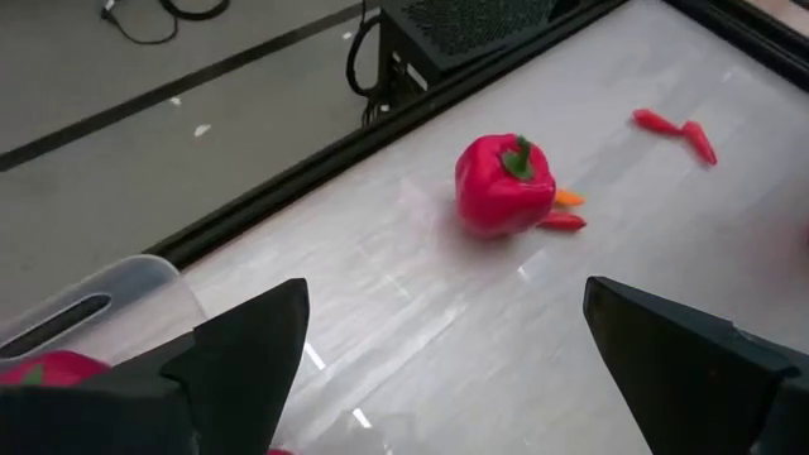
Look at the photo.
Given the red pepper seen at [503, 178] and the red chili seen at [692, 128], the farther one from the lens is the red chili.
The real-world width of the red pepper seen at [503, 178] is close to 7.2 centimeters.
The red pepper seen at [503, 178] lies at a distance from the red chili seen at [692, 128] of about 28.4 centimeters.
